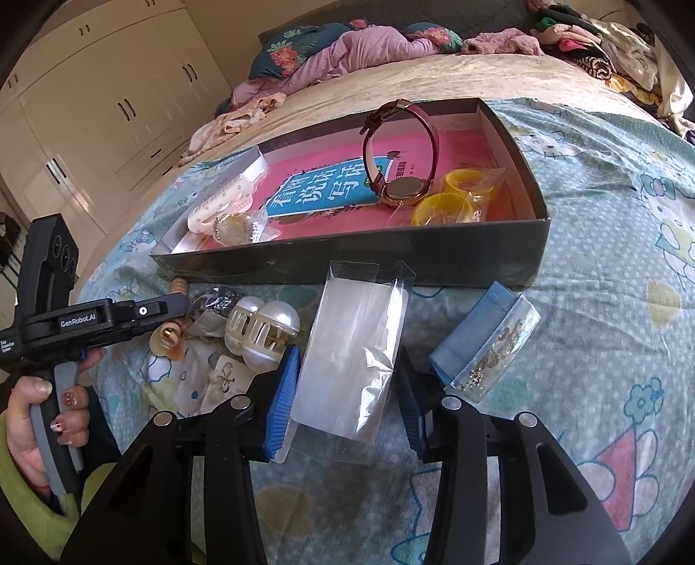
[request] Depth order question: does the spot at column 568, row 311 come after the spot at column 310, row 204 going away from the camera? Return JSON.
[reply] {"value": false}
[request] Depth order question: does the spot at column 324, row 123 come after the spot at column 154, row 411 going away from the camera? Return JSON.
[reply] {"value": true}
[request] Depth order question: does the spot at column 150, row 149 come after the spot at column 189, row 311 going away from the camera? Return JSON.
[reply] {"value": true}
